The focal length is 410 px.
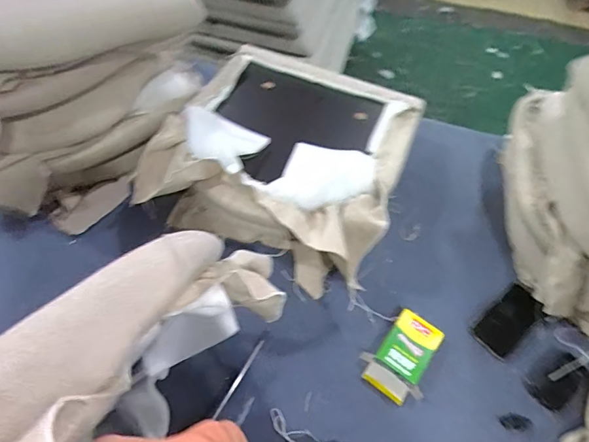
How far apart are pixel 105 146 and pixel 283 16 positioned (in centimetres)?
87.8

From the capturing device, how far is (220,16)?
4.528 ft

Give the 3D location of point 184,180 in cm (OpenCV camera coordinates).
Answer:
(-19.2, -7.0, 71.3)

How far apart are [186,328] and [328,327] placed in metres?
0.31

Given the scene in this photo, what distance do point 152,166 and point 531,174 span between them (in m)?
0.74

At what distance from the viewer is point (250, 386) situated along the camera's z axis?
2.157ft

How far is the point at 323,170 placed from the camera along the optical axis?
2.358 ft

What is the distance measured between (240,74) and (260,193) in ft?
1.21

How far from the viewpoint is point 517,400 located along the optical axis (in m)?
0.68

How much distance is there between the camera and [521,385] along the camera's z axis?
69.5cm

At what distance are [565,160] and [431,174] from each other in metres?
0.27

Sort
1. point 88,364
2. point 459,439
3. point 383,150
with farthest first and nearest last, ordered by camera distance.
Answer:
point 383,150, point 459,439, point 88,364

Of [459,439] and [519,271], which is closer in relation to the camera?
[459,439]

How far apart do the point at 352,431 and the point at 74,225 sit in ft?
2.16

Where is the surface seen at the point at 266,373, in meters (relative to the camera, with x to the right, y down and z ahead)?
(-0.046, 0.252, 0.675)

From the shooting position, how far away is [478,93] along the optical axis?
237.3 centimetres

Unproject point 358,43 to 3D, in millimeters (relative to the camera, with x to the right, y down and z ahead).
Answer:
(352, -971, 2228)

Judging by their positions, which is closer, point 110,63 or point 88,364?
point 88,364

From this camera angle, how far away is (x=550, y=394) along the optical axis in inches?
26.57

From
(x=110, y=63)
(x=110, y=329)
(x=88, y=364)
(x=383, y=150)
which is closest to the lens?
(x=88, y=364)

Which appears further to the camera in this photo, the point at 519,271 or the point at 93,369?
the point at 519,271

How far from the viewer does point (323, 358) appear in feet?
2.31

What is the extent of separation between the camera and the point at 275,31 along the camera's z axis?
1.48 metres
